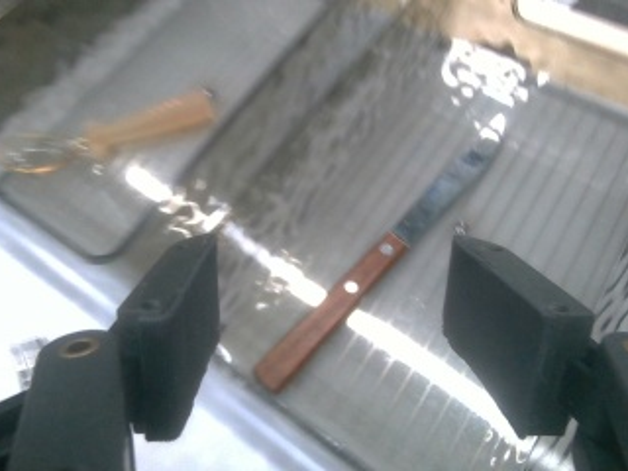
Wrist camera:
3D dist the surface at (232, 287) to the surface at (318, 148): 0.087 meters.
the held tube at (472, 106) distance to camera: Not in frame.
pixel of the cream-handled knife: Cream-handled knife not visible.
